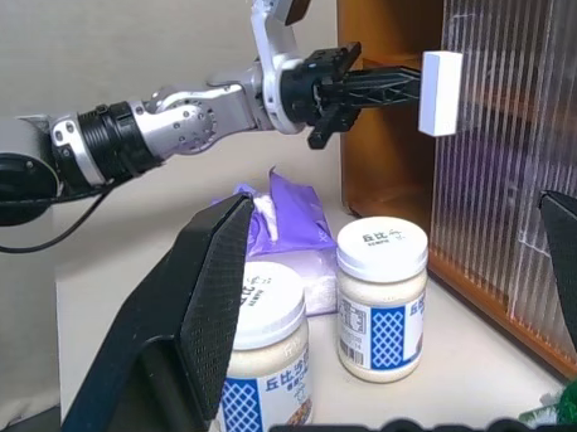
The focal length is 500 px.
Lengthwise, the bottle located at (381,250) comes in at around 10.2 cm.
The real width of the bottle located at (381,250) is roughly 5.1 cm.
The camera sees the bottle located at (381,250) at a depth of 28.5 cm.
